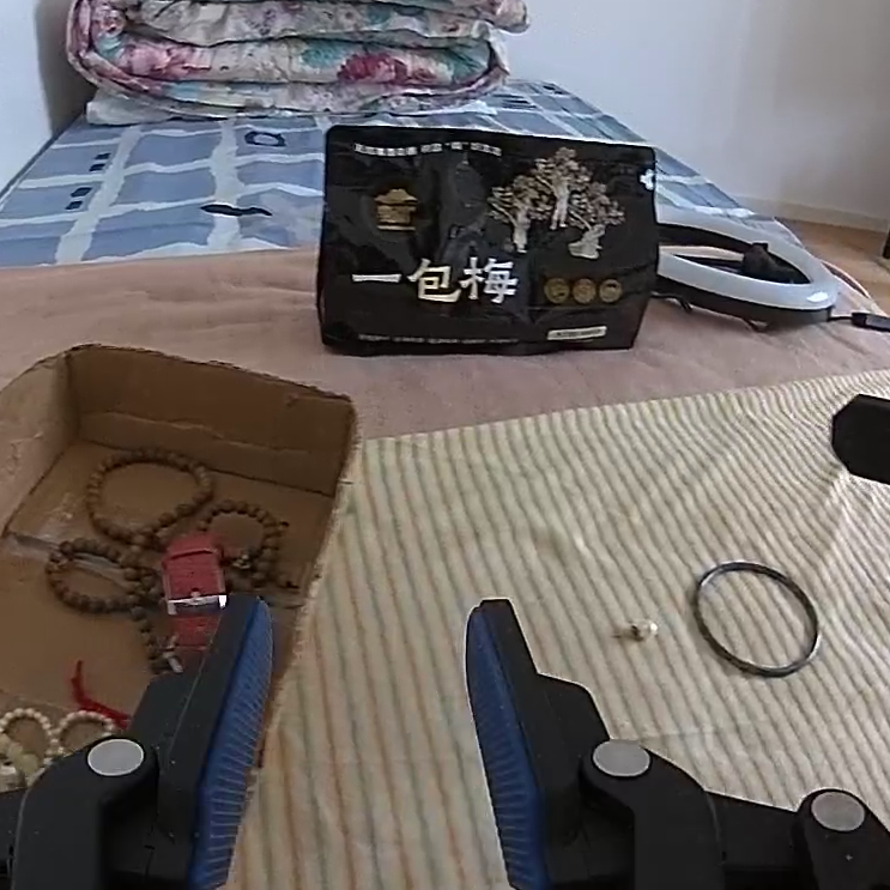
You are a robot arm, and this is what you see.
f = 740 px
the black snack bag at (456, 240) real width	15.0 cm
depth at the black snack bag at (456, 240)	47.5 cm
